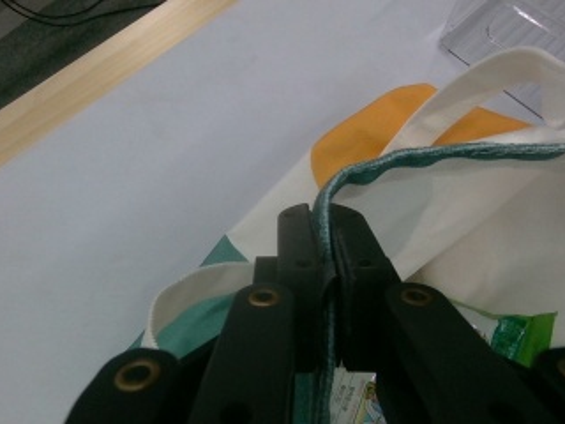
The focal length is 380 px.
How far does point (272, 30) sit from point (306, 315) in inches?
12.84

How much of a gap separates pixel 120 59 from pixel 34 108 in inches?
3.58

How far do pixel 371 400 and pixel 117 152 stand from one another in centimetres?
25.9

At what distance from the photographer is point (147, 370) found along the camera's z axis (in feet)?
0.194

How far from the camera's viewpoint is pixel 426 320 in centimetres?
6.5

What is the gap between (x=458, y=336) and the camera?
6.1cm

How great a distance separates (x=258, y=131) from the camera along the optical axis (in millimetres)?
313

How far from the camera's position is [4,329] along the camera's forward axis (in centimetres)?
26.7

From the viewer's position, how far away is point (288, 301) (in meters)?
0.071

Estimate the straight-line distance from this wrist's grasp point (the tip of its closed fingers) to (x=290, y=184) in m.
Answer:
0.162

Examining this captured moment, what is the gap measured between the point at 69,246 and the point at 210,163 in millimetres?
123

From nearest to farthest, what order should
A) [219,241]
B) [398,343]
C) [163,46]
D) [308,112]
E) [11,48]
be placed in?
1. [398,343]
2. [219,241]
3. [308,112]
4. [163,46]
5. [11,48]

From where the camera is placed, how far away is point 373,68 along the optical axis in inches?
13.02

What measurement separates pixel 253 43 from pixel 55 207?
0.710 feet

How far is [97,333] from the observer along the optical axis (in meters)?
0.264

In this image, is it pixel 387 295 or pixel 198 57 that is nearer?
pixel 387 295

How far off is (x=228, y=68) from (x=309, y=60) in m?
0.071

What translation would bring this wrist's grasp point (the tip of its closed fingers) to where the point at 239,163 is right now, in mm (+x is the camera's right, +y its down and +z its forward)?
(-43, -46, 191)

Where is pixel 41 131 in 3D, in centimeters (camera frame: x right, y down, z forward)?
(-21.6, -7.2, 34.0)

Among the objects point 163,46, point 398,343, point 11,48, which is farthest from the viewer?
point 11,48

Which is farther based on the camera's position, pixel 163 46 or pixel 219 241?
pixel 163 46

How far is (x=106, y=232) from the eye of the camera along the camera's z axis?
288 millimetres

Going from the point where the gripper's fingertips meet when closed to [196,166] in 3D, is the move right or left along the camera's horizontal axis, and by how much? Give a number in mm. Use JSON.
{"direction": "left", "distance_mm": 77}

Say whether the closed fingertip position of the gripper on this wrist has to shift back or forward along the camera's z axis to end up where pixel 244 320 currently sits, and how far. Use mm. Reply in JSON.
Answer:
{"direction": "back", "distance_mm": 47}

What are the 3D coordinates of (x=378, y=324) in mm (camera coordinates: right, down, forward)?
(19, 22, 77)

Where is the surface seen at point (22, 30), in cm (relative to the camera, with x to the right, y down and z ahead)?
(-92.3, -64.2, 133.9)

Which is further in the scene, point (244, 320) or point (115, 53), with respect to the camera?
point (115, 53)
